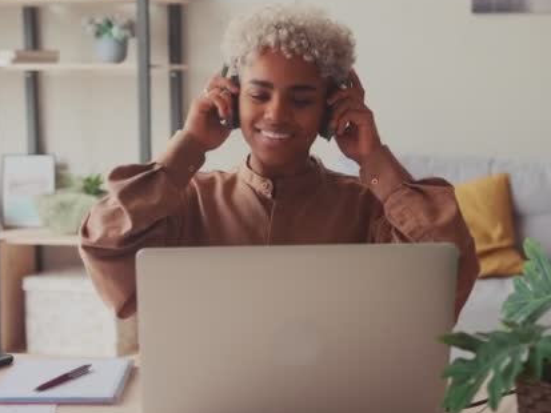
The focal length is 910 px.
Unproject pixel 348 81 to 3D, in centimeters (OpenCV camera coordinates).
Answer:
(14, -23, 168)

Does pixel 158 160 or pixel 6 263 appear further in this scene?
pixel 6 263

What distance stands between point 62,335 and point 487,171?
181 cm

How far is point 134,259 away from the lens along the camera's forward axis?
1583mm

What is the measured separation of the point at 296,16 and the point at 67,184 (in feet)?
8.35

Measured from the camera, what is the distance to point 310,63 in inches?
62.7

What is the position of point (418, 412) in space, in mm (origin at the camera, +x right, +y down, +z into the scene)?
(177, 255, 1127)

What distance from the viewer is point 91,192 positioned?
12.2 feet

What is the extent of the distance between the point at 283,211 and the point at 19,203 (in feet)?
8.14

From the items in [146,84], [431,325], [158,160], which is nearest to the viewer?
[431,325]

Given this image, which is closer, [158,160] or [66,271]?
[158,160]

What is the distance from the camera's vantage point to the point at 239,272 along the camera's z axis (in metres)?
1.07

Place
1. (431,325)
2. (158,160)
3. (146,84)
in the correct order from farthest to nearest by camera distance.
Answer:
(146,84)
(158,160)
(431,325)

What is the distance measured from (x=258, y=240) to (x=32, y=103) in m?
2.55

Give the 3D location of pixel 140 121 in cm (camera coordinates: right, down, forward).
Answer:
(-52, -33, 354)

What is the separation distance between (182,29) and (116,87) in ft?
1.25

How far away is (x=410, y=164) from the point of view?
3.57 metres

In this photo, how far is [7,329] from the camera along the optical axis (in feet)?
12.5

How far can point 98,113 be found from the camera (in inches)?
157

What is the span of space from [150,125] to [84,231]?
2.00 m

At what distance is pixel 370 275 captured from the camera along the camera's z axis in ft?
3.54

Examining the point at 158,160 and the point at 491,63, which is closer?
the point at 158,160

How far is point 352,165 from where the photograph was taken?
3468 millimetres
